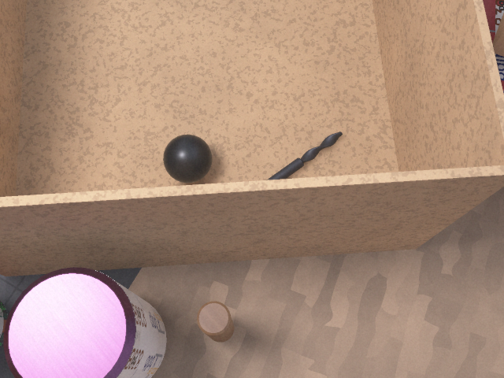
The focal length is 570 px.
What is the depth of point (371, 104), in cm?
45.1
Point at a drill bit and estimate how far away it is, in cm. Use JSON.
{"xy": [305, 157], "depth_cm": 43.1}
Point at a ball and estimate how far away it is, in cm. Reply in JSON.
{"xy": [187, 158], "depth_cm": 40.0}
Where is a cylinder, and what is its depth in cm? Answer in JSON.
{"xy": [216, 321], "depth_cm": 31.8}
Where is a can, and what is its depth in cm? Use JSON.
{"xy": [83, 329], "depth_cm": 28.2}
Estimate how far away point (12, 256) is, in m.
0.348
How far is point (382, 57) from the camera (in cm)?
46.0
